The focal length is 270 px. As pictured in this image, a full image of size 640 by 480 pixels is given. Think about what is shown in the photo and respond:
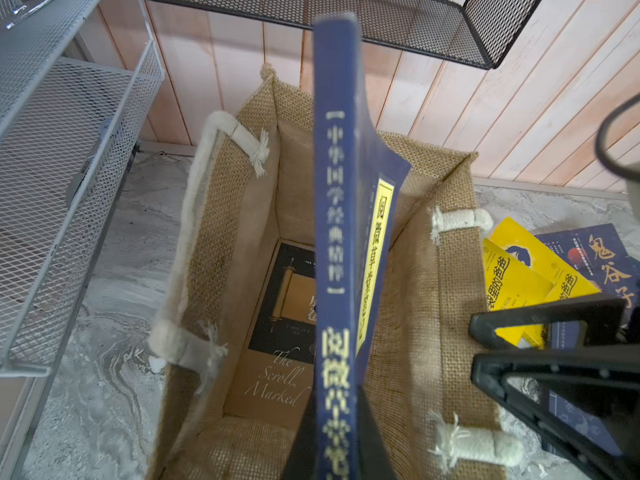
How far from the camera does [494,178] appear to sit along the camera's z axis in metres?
0.559

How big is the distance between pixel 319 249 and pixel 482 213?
0.549ft

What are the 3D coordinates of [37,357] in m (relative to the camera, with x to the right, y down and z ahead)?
(-0.187, 0.073, 0.189)

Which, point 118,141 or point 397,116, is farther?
point 397,116

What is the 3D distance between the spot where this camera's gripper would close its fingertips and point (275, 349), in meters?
0.234

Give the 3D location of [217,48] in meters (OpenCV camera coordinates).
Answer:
(-0.129, -0.230, 0.359)

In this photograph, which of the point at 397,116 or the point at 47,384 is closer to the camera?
the point at 47,384

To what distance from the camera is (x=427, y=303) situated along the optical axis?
191 mm

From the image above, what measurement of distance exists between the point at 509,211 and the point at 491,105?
193mm

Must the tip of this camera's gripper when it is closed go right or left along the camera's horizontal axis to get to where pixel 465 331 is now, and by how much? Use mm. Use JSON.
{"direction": "right", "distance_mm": 87}

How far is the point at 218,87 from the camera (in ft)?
1.309

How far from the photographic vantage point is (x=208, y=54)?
364 millimetres

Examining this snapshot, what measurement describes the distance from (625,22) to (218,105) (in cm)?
56.8

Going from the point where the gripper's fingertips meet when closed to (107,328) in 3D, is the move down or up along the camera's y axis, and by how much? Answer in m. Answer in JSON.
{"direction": "down", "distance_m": 0.048}

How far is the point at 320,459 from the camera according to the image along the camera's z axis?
6.1cm

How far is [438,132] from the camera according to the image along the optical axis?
0.468 m

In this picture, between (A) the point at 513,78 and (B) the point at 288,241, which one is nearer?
(B) the point at 288,241

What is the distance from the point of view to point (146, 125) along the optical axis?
45.4cm

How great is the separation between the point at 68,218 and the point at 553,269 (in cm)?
60.6

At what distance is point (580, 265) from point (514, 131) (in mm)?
248

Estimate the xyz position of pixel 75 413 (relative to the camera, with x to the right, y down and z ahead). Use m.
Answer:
(-0.259, 0.172, 0.299)

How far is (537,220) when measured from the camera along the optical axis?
19.70 inches

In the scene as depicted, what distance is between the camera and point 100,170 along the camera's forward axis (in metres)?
0.247

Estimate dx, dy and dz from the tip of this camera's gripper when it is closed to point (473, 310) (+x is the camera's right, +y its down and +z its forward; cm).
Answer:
(9.3, -1.0, 7.1)

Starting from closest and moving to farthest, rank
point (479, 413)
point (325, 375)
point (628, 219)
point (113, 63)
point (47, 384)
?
point (325, 375) → point (479, 413) → point (47, 384) → point (113, 63) → point (628, 219)

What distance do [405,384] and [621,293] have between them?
1.604ft

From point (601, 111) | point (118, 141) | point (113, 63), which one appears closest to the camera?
point (118, 141)
